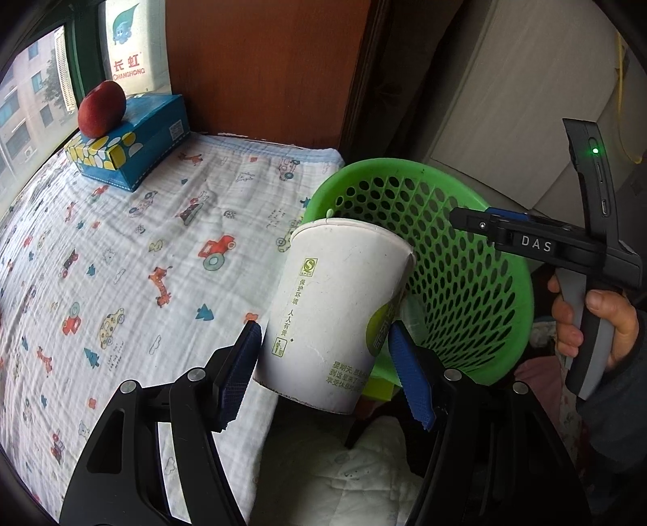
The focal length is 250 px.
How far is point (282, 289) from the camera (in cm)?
11.5
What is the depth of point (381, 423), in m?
0.430
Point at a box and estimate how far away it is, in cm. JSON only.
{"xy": [153, 126], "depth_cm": 25.9}
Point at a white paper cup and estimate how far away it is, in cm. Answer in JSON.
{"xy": [347, 271], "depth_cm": 10.5}
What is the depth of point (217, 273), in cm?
23.0
